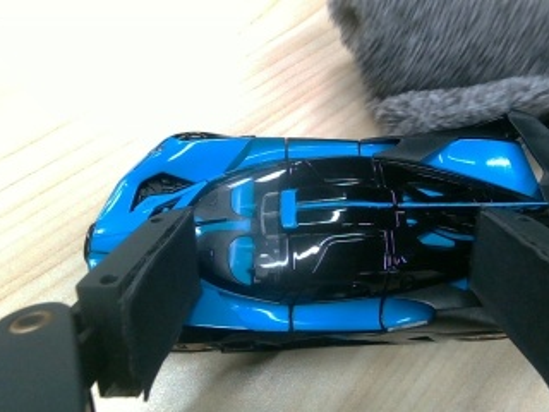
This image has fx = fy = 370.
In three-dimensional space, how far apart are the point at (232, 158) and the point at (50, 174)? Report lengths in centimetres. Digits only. 8
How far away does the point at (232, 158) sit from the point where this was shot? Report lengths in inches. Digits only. 5
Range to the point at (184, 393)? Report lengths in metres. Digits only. 0.11
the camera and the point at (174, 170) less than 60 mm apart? no
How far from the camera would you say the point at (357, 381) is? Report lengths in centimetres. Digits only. 11
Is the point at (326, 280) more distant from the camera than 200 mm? no
